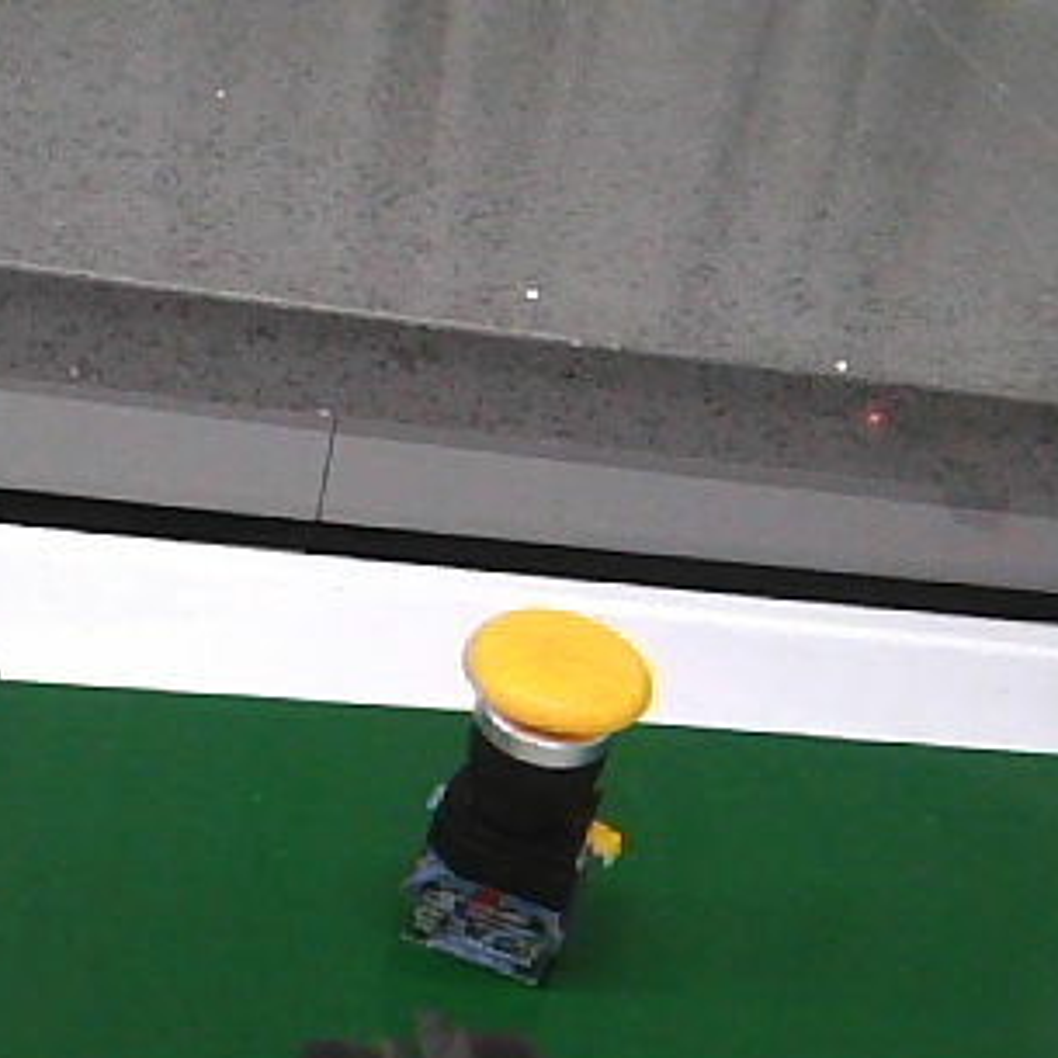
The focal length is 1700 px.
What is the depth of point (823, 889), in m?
0.411
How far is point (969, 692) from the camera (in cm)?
61.9
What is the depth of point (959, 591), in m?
0.659
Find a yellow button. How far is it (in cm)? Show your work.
Position in the image: (556, 674)
Edge pixels: (470, 676), (650, 676)
Apparent size = 650 - 470 = 180 px
Actual size ≈ 3.6 cm
Distance = focal length * actual size / apparent size = 1700 * 3.6 / 180 = 34.0 cm
